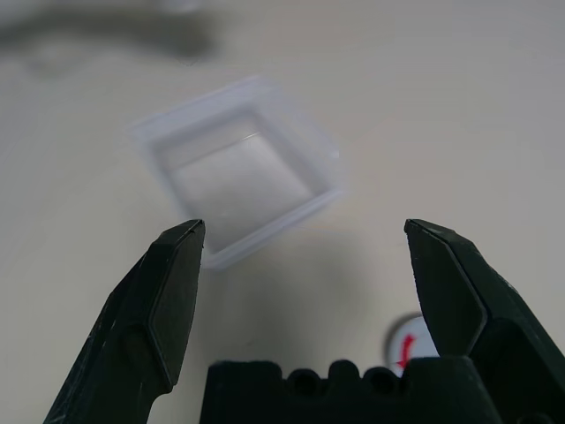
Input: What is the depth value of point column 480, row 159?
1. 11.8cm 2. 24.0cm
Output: 2
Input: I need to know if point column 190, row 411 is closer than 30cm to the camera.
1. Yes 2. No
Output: 1
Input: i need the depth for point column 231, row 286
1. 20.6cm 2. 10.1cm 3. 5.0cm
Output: 1
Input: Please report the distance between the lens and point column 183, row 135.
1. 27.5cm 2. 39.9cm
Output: 1
